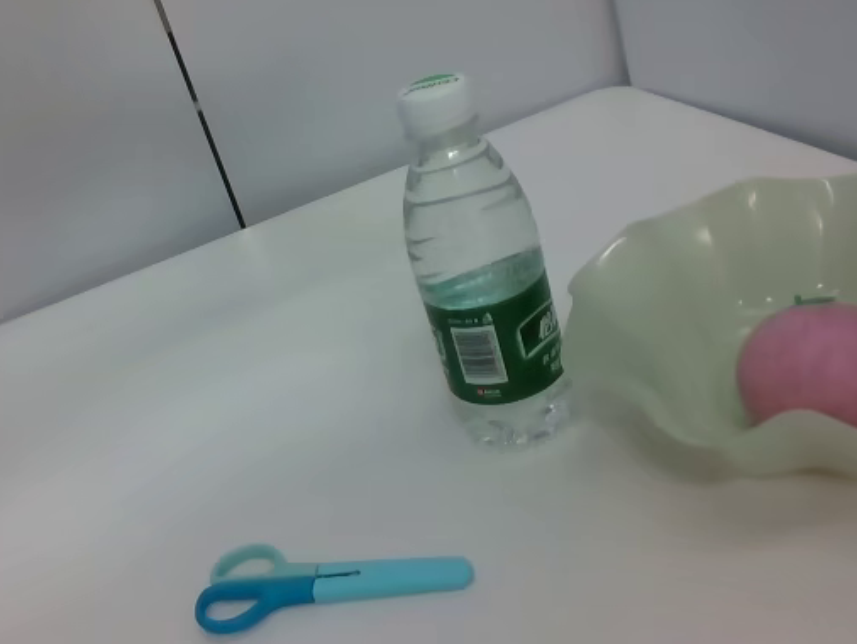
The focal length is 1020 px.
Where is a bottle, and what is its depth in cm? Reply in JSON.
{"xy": [481, 294], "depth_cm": 45.7}
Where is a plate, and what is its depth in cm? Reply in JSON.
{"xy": [668, 344], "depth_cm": 50.9}
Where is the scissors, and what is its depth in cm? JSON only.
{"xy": [329, 583], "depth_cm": 44.2}
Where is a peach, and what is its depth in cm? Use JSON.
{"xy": [812, 365], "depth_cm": 40.5}
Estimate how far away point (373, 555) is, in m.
0.459
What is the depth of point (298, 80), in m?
0.849
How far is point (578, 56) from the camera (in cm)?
89.1
